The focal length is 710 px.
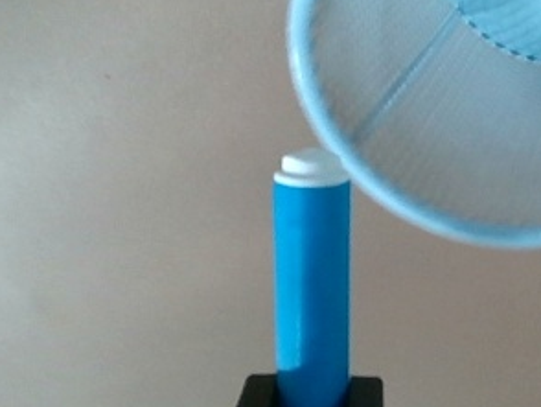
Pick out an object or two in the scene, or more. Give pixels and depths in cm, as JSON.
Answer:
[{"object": "blue marker", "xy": [311, 286], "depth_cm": 13.4}, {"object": "blue cup", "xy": [508, 67], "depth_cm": 22.1}]

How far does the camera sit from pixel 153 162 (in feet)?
1.211

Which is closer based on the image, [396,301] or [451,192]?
[451,192]

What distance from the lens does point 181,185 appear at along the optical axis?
1.211ft

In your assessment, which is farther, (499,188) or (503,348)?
(503,348)

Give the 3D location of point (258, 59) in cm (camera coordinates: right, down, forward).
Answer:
(-0.5, -5.9, 29.5)

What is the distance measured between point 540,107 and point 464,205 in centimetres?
5.3

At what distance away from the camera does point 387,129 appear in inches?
7.31

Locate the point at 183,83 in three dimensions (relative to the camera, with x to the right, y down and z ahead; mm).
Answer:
(-39, -54, 325)

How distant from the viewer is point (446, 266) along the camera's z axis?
0.310 meters

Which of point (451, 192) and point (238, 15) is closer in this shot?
point (451, 192)

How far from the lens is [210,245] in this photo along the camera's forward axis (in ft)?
1.267

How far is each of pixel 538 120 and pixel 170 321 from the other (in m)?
0.304

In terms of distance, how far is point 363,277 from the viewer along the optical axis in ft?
1.120

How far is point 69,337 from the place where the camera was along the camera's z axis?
0.534 meters

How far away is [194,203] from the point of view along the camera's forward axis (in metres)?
0.372

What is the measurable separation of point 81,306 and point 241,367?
124mm

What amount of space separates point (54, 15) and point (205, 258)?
0.144m
